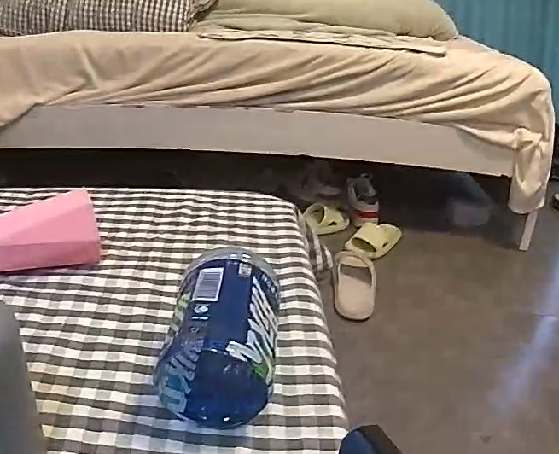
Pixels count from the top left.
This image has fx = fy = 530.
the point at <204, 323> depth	29 centimetres
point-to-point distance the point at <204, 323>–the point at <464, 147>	144 centimetres
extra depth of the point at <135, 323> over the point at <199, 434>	9 centimetres
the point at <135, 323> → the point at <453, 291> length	123 centimetres
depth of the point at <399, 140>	154 centimetres
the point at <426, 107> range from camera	149 centimetres
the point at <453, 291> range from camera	144 centimetres
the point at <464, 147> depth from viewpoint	155 centimetres
